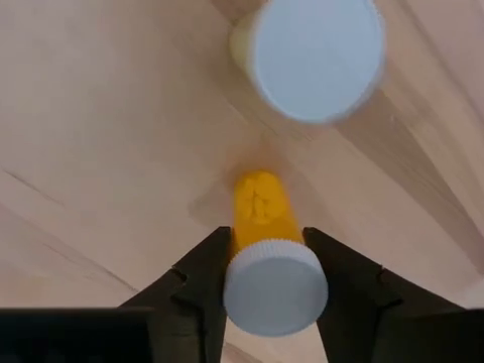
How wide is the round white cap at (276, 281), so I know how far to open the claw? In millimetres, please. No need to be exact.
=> Around 24 mm across.
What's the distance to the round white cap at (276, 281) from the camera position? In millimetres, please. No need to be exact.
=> That's 74 mm.
